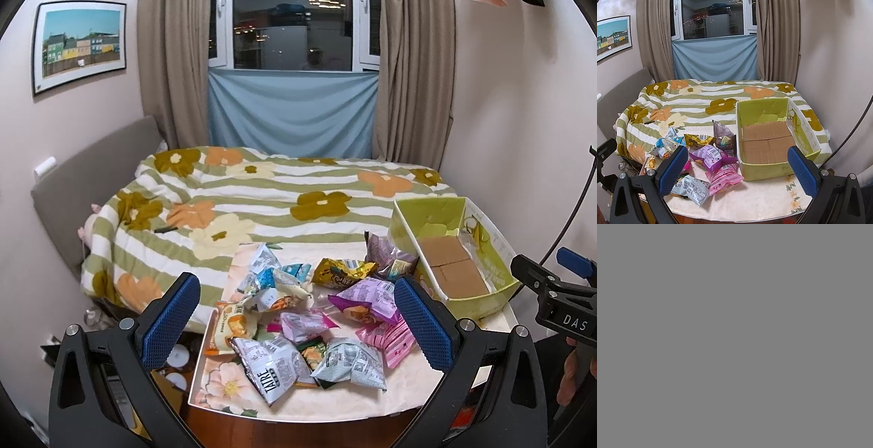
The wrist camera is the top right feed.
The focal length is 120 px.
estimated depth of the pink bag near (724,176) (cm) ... 29
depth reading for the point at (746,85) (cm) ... 130
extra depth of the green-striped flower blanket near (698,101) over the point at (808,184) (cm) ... 102
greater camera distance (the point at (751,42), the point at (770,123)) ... point at (751,42)
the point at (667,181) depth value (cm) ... 6
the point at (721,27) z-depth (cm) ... 129
